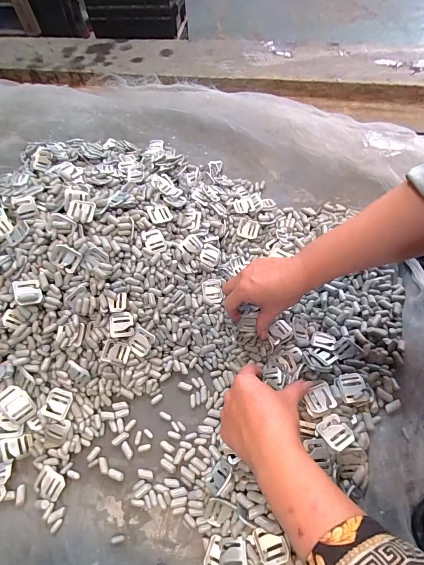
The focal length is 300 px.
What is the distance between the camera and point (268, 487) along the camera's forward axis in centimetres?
24.3

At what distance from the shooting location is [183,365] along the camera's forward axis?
0.419 metres

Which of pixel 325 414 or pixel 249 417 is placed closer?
pixel 249 417

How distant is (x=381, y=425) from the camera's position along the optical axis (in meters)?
0.364

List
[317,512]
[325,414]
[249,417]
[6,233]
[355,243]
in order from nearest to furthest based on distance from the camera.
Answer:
[317,512]
[249,417]
[355,243]
[325,414]
[6,233]

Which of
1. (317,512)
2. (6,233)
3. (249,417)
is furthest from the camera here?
(6,233)

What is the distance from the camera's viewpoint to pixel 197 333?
433 mm

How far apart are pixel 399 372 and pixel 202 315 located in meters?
0.271

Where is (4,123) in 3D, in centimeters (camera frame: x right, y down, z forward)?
(-44.8, -34.3, 65.0)

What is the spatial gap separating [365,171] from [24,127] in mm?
702

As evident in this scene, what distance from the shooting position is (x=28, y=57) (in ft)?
3.297

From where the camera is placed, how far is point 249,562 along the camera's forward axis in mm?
298

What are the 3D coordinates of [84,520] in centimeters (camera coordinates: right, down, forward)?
(-14.8, 27.7, 33.6)

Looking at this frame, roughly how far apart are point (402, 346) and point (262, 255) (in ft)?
0.785

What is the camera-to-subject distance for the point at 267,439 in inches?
10.39

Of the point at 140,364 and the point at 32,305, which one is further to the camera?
the point at 140,364

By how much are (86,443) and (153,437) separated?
0.279 feet

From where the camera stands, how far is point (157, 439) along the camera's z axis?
378 millimetres

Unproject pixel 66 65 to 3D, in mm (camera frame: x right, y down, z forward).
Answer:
(-476, -707, 996)

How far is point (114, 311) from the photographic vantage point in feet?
1.316

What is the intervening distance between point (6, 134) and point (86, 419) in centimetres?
63.5

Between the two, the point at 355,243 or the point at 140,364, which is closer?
the point at 355,243

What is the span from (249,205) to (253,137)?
18.3cm
